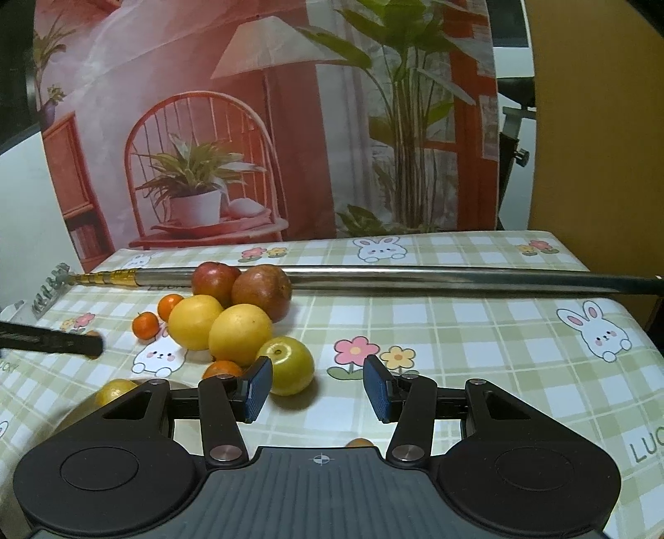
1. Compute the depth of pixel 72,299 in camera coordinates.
That's 17.7 in.
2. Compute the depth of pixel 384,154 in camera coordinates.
That's 23.7 in.
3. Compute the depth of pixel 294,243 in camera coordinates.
That's 20.2 in.
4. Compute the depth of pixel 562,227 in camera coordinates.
That's 16.3 in.
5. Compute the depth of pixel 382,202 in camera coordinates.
That's 26.1 in.
